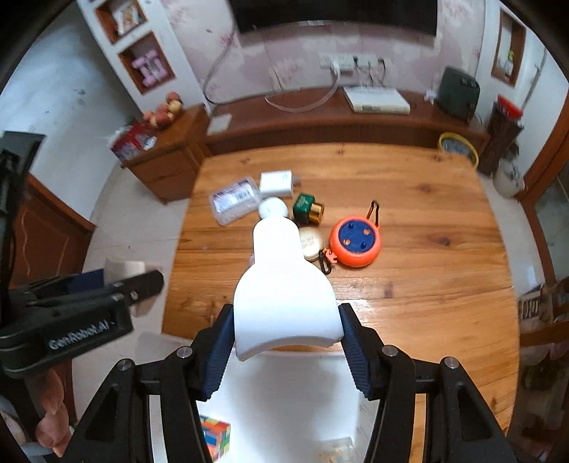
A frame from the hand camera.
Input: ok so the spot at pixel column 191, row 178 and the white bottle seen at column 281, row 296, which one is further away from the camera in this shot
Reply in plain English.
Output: Looking at the spot at pixel column 191, row 178 and the white bottle seen at column 281, row 296, the one further back is the spot at pixel column 191, row 178.
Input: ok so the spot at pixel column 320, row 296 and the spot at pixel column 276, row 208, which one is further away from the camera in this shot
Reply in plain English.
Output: Looking at the spot at pixel column 320, row 296 and the spot at pixel column 276, row 208, the one further back is the spot at pixel column 276, row 208.
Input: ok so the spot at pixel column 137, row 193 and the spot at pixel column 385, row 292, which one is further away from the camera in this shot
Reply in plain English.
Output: Looking at the spot at pixel column 137, row 193 and the spot at pixel column 385, row 292, the one further back is the spot at pixel column 137, row 193.
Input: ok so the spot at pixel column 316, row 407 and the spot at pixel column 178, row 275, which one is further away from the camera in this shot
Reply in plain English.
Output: Looking at the spot at pixel column 316, row 407 and the spot at pixel column 178, row 275, the one further back is the spot at pixel column 178, row 275.
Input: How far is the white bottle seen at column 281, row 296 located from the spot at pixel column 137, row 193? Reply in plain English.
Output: The direct distance between the white bottle seen at column 281, row 296 and the spot at pixel column 137, row 193 works out to 77.0 inches.
